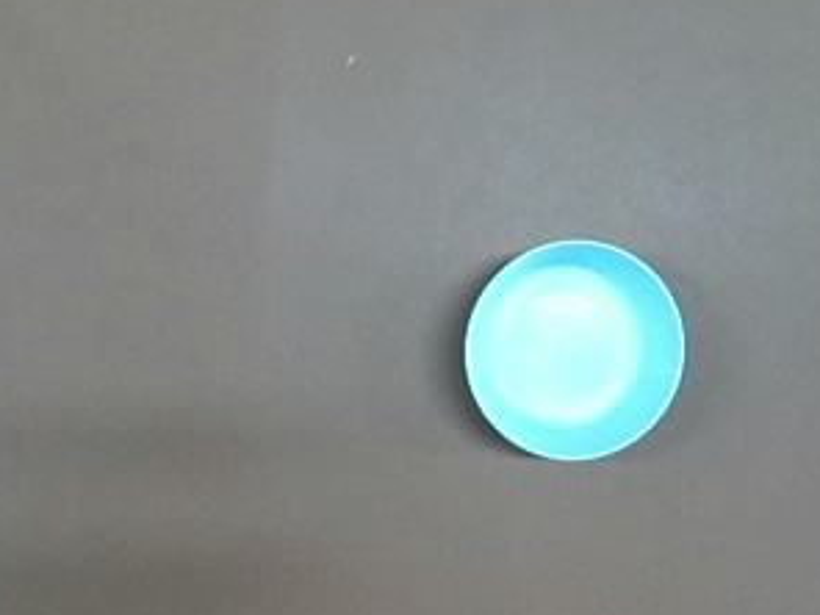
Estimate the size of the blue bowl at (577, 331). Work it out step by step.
Actual span ≈ 12.2 cm
Opposite edges: (574, 242), (574, 458)
Apparent span = 458 − 242 = 216 px
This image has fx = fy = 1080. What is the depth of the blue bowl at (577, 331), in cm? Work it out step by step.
Distance = focal length × actual span / apparent span = 1080 × 12.2 / 216 = 61.0 cm
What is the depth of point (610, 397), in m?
0.627
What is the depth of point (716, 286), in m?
0.626
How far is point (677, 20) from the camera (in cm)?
60.9
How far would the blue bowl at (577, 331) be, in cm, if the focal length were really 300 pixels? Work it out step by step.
Distance = focal length × actual span / apparent span = 300 × 12.2 / 216 = 16.9 cm
